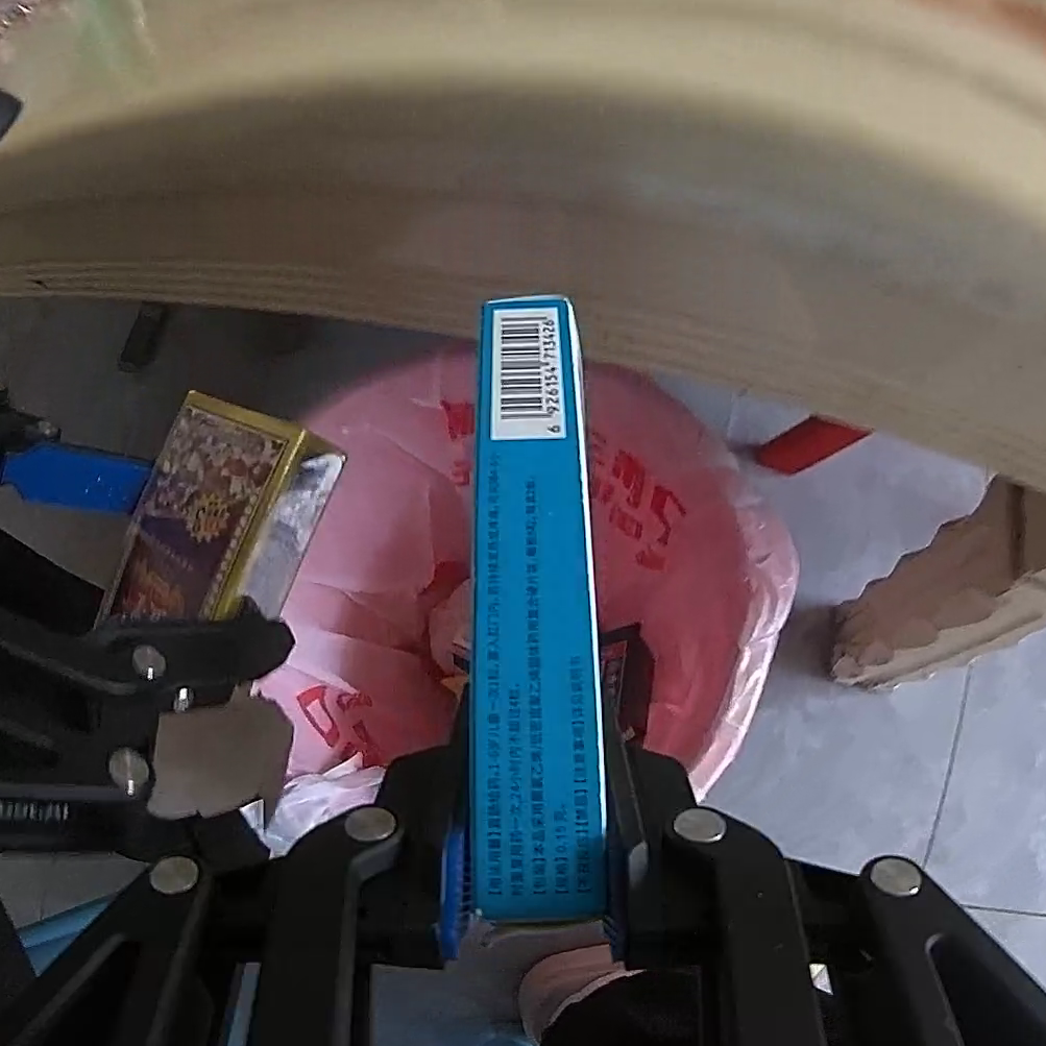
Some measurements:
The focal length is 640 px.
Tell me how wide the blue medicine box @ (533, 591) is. 18 mm
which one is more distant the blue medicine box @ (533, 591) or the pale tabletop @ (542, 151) The pale tabletop
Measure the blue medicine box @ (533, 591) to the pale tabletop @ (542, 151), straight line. 92 mm
